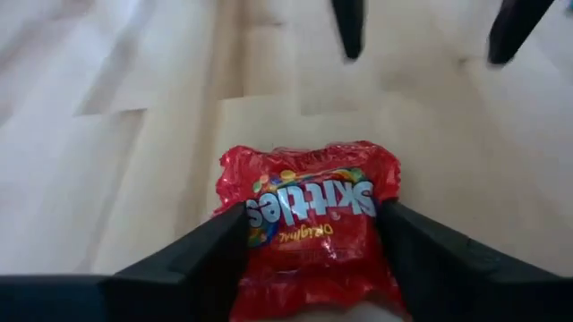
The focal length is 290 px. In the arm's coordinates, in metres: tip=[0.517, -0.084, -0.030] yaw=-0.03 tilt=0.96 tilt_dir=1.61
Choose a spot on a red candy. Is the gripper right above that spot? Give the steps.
Red candy: at (309, 224)
Spot straight below the gripper: (315, 214)
Error right in the picture: about -0.003 m
Error up in the picture: about -0.007 m
Picture right, in the arm's axes = (cos(yaw), sin(yaw)) = (cos(-0.03), sin(-0.03)) = (1.000, -0.030)
Picture up, in the arm's axes = (-sin(yaw), cos(yaw)) = (0.030, 1.000)
Move = error right * picture right + error up * picture up = -0.003 * (1.000, -0.030) + (-0.007) * (0.030, 1.000) = (-0.003, -0.007) m
New position = tip + move = (0.517, -0.084) + (-0.003, -0.007) = (0.514, -0.091) m
Distance to move = sqrt((-0.003)^2 + (-0.007)^2) = 0.008 m
Lined up (within 0.02 m)? 0.008 < 0.02, so yes
